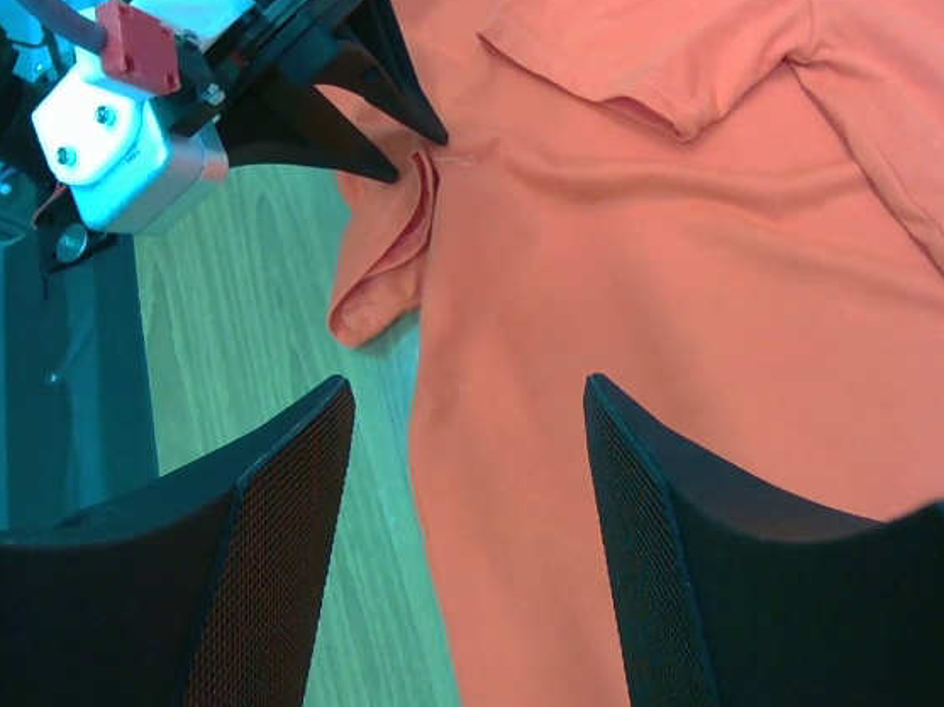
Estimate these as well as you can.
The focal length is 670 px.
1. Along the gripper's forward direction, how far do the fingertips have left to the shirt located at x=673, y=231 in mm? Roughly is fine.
162
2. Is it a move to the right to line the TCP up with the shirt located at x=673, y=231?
Yep
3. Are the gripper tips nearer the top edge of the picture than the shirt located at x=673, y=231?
Nope
